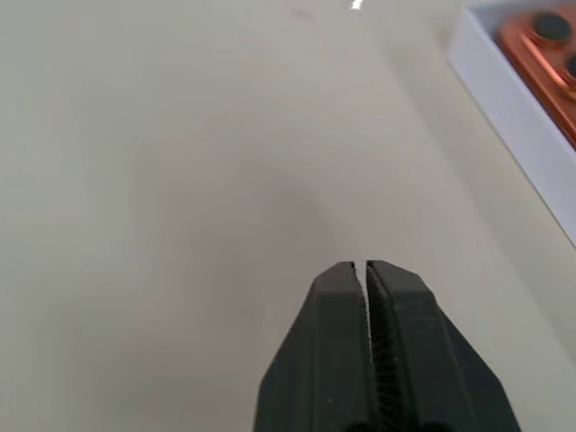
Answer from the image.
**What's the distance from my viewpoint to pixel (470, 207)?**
14.8 cm

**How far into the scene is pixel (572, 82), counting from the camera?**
14.4 cm

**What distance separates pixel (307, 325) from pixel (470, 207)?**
9.4 cm

